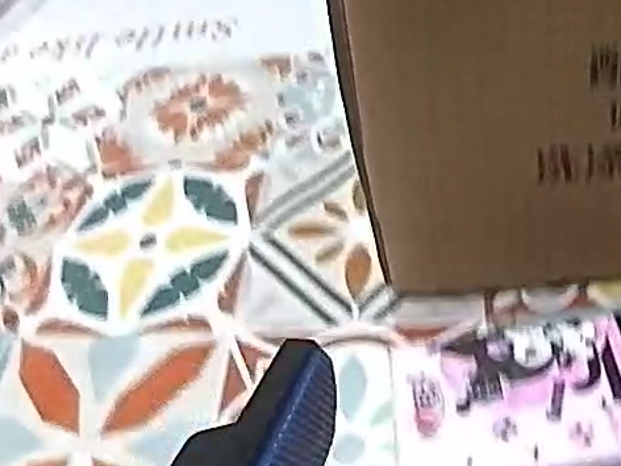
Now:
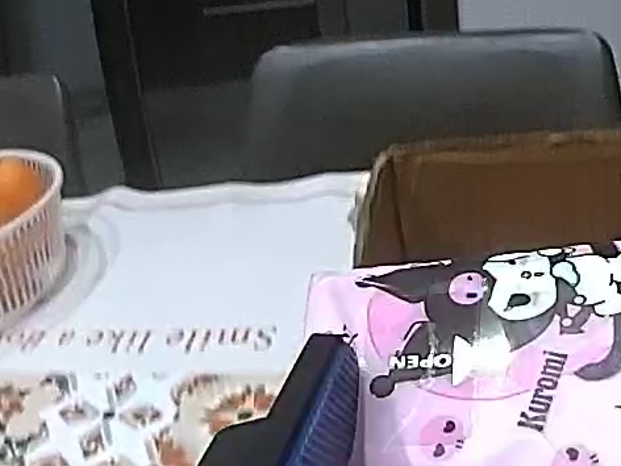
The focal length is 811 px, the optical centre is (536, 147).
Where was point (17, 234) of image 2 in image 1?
out of view
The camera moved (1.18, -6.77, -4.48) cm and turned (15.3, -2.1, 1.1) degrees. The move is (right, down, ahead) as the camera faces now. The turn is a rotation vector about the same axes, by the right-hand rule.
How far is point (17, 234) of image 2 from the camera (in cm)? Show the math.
In image 1: out of view, so can't triangulate
Estimated depth ≈ 49.6 cm
